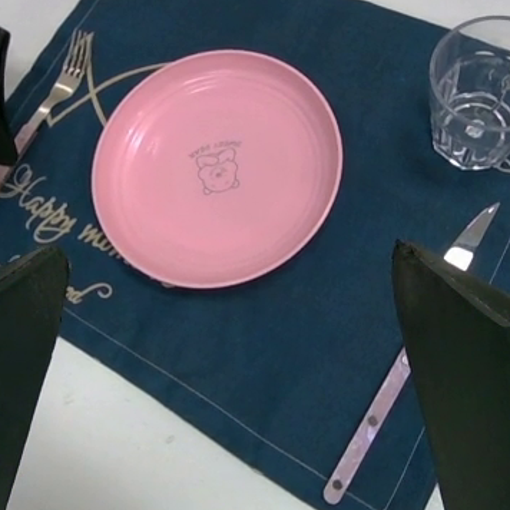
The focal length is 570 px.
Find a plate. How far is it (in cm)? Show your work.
Location: (218, 165)
Edges: (125, 260), (307, 79)
Size in the image = sqrt((307 - 125)^2 + (260 - 79)^2) = 257 px
True size: about 19.8 cm
Depth = focal length * true size / size in the image = 570 * 19.8 / 257 = 43.9 cm
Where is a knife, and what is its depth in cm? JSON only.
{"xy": [390, 387], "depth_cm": 37.9}
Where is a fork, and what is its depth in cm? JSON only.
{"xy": [78, 60], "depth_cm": 53.0}
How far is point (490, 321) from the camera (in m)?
0.089
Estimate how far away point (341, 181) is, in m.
0.438
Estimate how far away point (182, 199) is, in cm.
45.6
